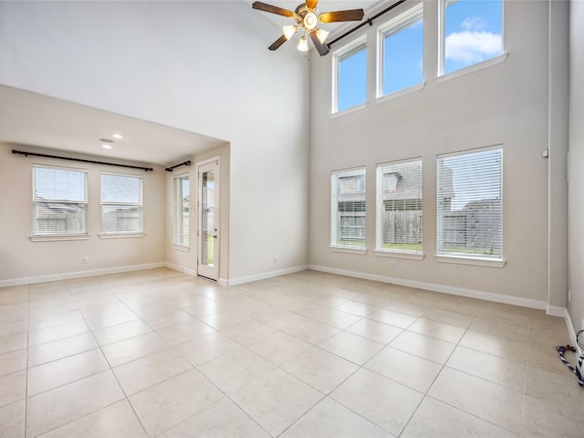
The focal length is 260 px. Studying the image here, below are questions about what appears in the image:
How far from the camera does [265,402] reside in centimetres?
178

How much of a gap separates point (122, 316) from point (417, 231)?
475 cm

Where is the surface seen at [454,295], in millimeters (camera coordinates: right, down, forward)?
(2585, 1227, 4177)

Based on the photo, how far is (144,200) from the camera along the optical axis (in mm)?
6410

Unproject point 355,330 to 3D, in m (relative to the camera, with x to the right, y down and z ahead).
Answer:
(0.71, 1.25, 2.92)

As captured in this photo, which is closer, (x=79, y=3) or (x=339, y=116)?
(x=79, y=3)

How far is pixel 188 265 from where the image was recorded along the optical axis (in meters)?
5.92

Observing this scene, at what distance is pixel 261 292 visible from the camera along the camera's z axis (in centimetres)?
440

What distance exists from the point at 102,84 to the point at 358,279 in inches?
204

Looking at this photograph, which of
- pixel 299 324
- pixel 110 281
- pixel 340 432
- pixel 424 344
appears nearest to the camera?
pixel 340 432

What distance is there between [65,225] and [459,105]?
7.71 meters

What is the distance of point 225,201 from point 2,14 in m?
3.34

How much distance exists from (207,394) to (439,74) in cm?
553

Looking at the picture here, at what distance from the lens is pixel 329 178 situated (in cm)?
597

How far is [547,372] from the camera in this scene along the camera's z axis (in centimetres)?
213

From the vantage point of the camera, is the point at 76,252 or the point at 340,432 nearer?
the point at 340,432

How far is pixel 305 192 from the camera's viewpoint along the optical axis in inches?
248

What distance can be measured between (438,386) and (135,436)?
2.05 metres

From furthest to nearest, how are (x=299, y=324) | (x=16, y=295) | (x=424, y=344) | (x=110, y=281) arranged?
(x=110, y=281) → (x=16, y=295) → (x=299, y=324) → (x=424, y=344)

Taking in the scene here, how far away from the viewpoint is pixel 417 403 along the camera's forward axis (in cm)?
177

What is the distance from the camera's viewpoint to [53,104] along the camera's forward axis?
3152 millimetres

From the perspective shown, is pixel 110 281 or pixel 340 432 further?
pixel 110 281

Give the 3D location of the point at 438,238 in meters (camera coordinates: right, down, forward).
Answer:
(2.49, 0.33, 4.44)
